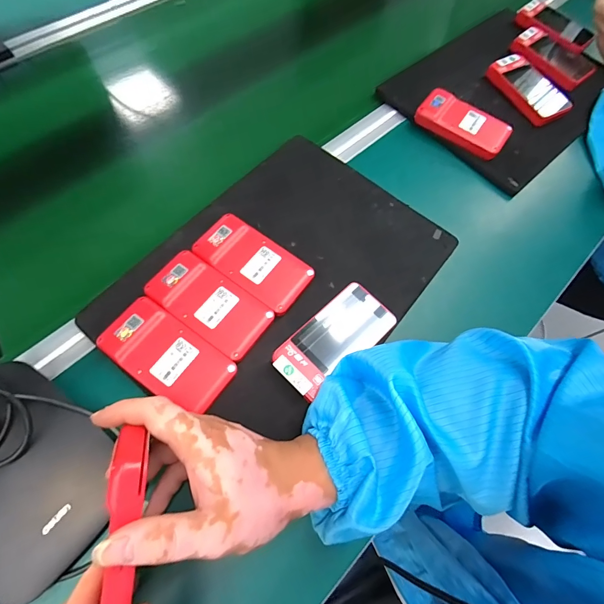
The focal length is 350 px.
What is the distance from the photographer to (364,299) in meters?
0.352

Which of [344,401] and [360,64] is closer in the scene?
[344,401]

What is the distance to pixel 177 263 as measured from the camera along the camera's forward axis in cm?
35.4

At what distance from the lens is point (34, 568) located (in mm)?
266

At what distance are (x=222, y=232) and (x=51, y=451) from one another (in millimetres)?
245

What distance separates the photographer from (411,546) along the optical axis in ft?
1.192

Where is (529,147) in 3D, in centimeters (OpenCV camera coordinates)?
(31.4, -21.4, 48.6)

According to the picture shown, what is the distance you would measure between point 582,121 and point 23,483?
0.779 m

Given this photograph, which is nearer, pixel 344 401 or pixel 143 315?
pixel 344 401

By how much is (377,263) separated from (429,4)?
4.657ft

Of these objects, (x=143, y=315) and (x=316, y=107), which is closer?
(x=143, y=315)

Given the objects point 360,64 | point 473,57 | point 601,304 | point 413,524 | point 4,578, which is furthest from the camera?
point 360,64

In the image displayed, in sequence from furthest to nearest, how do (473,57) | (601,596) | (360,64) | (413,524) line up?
(360,64)
(473,57)
(413,524)
(601,596)

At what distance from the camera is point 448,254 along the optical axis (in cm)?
40.9

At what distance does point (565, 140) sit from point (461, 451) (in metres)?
0.500

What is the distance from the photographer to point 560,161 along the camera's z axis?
1.597ft

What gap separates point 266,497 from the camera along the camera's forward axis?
0.230m

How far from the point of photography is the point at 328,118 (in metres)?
1.276

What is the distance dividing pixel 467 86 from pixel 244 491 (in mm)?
605

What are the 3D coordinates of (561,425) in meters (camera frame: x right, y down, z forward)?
(0.174, 0.083, 0.236)

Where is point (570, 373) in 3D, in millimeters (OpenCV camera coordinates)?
(196, 52, 257)

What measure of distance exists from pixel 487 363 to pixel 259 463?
196mm

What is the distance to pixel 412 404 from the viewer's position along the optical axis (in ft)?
0.848
